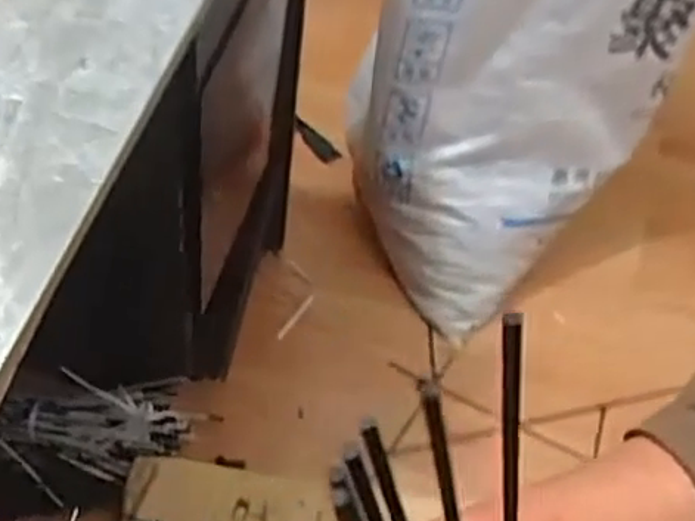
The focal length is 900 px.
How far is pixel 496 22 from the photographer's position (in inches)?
46.01

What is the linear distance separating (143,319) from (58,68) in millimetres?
540

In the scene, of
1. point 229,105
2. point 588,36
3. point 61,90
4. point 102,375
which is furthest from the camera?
point 229,105

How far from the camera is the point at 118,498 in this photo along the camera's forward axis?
1.164 meters

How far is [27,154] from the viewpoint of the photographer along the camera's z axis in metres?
0.443

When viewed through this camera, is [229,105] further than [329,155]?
No

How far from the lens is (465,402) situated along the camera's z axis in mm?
1307

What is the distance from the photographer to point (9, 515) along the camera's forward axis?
1.107m

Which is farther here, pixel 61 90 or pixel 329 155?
pixel 329 155

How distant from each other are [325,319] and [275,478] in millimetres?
272

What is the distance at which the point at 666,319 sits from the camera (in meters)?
1.439

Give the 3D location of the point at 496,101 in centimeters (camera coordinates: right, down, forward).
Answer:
(17.5, -19.3, 122.2)

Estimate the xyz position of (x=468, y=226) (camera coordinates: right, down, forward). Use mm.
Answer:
(158, -41, 1327)

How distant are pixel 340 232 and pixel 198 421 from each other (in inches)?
17.22

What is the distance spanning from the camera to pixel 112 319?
977 millimetres

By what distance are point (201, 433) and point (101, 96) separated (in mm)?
772

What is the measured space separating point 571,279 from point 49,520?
0.851 m

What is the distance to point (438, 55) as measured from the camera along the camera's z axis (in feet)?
3.896

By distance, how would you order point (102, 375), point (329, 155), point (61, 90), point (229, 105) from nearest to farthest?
1. point (61, 90)
2. point (102, 375)
3. point (229, 105)
4. point (329, 155)

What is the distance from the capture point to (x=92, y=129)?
0.460 meters

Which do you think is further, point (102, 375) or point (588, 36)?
point (588, 36)

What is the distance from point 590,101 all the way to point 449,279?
29.1cm

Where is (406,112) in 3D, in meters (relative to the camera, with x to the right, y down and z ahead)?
(0.065, -0.183, 1.219)
